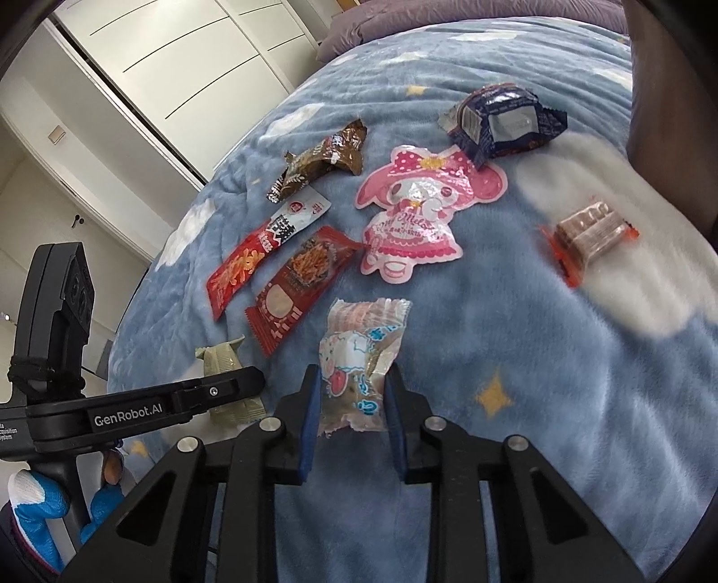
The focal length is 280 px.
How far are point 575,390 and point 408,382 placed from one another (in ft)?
0.25

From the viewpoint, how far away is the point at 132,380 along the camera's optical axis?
0.851 ft

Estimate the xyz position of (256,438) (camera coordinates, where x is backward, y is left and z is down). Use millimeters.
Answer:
(-71, 28, 41)

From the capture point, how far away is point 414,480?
6.5cm

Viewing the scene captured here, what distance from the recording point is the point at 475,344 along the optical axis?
10.9 cm

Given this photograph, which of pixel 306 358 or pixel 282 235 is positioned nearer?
pixel 306 358

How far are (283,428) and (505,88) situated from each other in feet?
0.76

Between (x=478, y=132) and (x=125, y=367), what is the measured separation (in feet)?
1.55

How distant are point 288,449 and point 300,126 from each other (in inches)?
16.36

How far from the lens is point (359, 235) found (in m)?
0.17

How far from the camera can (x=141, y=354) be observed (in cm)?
27.9

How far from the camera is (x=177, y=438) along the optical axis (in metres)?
0.17

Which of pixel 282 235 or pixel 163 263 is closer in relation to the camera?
pixel 282 235

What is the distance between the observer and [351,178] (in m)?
0.21

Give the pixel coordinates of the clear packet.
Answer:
[359, 354]

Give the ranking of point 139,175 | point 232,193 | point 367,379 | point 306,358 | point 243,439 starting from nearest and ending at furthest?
point 243,439, point 367,379, point 306,358, point 232,193, point 139,175

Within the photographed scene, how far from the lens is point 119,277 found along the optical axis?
171.9 cm

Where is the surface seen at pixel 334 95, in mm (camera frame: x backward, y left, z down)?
(-382, 28, -355)
